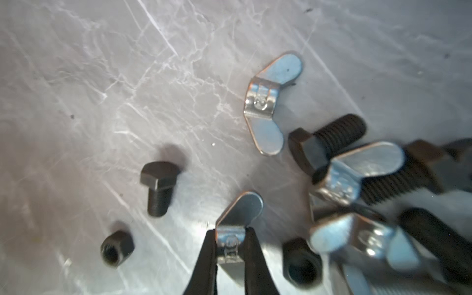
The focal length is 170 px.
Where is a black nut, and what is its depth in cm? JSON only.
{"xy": [116, 248], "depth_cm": 12.5}
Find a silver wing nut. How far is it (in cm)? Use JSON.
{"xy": [238, 212], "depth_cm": 8.6}
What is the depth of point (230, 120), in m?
0.11
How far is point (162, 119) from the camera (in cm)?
12.1
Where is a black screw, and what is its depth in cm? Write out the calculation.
Location: (159, 186)
Edge pixels: (147, 212), (164, 161)
Apparent size = √((164 − 147)² + (212 − 161)²) = 54 px
True size ≈ 3.5 cm
Depth = focal length × true size / apparent size = 170 × 3.5 / 54 = 11.0 cm
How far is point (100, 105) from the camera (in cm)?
13.6
